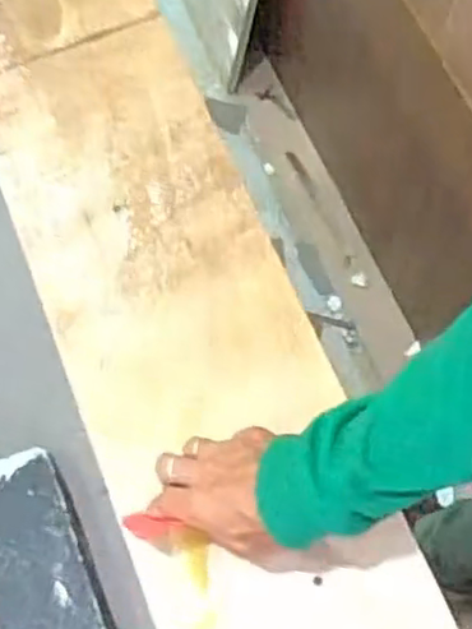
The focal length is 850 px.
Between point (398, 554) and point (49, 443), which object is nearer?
point (398, 554)

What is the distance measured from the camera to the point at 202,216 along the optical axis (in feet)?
2.51

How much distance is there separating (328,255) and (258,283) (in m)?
0.81

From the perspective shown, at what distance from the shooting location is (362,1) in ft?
4.09

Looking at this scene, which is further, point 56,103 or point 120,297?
point 56,103

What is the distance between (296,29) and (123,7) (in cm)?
67.1

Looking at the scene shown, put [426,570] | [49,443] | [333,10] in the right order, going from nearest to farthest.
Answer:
[426,570], [49,443], [333,10]

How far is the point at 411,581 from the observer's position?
625mm

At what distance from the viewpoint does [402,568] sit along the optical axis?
0.63 m

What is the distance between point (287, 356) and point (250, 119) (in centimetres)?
97.5

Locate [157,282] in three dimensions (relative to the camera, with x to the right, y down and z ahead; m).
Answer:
(-0.067, -0.027, 0.733)

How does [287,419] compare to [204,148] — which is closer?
[287,419]

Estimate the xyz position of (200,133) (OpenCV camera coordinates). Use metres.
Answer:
(-0.032, -0.164, 0.794)

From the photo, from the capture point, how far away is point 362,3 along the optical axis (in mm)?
1250

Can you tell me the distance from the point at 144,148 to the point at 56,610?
414mm

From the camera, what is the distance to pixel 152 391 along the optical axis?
2.319 ft

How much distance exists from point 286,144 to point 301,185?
8.5cm

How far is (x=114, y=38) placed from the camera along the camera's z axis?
839 mm

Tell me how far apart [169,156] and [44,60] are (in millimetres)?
162

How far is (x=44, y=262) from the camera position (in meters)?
0.74

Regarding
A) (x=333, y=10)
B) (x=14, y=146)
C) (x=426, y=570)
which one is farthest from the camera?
(x=333, y=10)

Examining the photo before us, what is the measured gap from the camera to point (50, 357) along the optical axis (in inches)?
29.02

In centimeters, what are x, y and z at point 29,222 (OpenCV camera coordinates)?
(-18.1, -8.0, 75.4)
